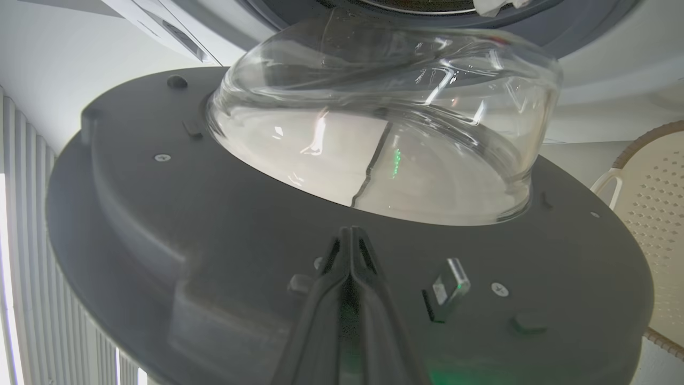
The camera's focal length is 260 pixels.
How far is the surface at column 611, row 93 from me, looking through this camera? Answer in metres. 0.280 m.
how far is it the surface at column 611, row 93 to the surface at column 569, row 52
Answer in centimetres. 8.6 cm.
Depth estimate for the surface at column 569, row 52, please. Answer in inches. 9.9 in.
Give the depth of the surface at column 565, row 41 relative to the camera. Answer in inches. 10.0 in.
